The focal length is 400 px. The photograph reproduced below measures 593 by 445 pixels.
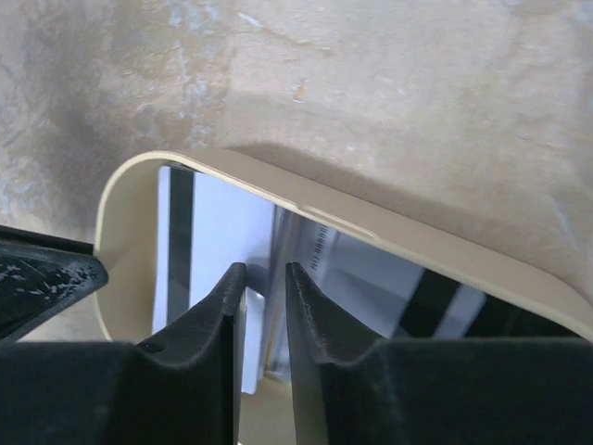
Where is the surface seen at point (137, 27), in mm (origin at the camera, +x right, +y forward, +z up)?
(-75, 185, 92)

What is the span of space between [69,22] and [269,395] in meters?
0.21

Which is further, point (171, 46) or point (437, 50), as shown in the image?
point (171, 46)

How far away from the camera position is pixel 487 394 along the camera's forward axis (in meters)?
0.03

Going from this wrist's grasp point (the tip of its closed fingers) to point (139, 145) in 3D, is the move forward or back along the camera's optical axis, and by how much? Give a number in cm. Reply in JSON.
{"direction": "forward", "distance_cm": 5.0}

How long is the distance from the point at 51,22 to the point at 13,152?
0.287ft

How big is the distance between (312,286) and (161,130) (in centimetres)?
12.1

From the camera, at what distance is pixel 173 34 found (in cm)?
17.8

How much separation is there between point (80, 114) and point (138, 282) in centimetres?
10.2

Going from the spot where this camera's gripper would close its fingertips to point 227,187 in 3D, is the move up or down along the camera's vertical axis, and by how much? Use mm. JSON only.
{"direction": "up", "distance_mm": 30}

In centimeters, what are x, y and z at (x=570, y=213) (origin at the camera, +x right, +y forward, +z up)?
(8.7, 13.2, 0.3)

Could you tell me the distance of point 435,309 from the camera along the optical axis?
148 millimetres

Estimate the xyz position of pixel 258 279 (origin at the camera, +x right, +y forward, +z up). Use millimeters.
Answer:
(-14, 148, -21)

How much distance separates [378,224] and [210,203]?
62 millimetres

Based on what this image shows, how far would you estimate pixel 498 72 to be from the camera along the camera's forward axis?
13.2 cm

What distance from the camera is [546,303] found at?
103mm

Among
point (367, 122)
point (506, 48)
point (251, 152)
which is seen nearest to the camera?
point (506, 48)

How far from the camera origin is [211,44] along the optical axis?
0.562ft

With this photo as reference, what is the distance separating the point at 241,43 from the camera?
16.5 cm

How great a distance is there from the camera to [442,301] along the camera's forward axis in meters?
0.15

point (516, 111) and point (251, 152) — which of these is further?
point (251, 152)

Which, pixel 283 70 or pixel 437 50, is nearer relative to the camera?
pixel 437 50

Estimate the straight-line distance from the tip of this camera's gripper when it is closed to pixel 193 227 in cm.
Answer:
3.3

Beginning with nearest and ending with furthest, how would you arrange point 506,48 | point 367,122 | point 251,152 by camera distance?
point 506,48, point 367,122, point 251,152

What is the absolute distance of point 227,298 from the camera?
0.342 ft

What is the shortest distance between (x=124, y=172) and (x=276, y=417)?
4.71 inches

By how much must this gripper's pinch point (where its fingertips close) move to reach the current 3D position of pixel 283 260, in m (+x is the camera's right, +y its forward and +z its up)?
(0.006, 0.004, 0.003)
